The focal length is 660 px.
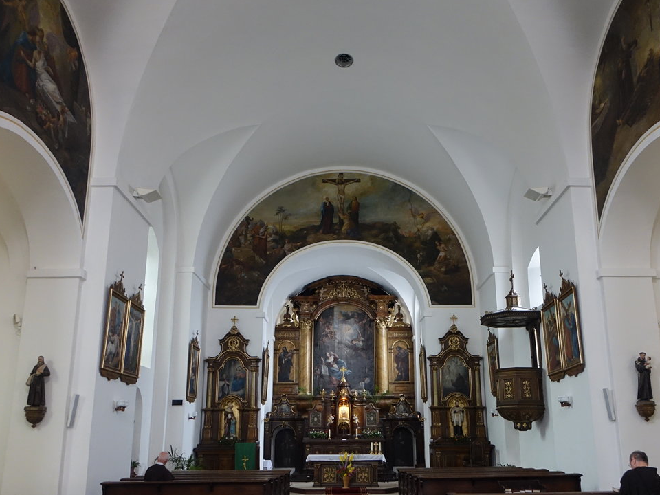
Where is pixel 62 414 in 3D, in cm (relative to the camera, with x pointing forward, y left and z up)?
(858, 344, -217)

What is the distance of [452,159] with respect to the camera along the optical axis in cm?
1452

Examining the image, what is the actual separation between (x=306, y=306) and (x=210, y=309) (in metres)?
7.17

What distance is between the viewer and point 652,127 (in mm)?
7641

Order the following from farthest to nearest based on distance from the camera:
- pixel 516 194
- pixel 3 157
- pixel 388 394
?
1. pixel 388 394
2. pixel 516 194
3. pixel 3 157

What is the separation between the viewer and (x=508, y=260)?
15.0 metres

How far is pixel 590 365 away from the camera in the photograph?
8661 millimetres

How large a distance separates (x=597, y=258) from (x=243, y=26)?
6510 mm

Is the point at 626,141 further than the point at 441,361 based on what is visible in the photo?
No

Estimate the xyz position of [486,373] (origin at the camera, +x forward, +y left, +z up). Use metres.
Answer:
(16.65, -4.03, -3.25)

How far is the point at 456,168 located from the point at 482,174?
64 cm

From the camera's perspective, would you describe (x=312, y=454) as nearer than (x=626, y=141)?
No

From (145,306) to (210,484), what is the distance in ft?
19.3

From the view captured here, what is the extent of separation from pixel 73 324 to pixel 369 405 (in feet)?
47.3

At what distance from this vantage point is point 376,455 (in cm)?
1677

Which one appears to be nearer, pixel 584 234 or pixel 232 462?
pixel 584 234

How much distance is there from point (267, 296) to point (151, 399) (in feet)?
16.4

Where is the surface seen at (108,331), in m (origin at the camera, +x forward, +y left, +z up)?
(9.36, 3.10, -1.19)

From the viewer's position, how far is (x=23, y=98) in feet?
25.8

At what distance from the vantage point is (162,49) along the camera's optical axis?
32.3ft

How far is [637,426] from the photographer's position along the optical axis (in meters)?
8.19

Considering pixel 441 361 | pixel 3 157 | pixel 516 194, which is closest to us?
pixel 3 157

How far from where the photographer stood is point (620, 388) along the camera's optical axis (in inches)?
329
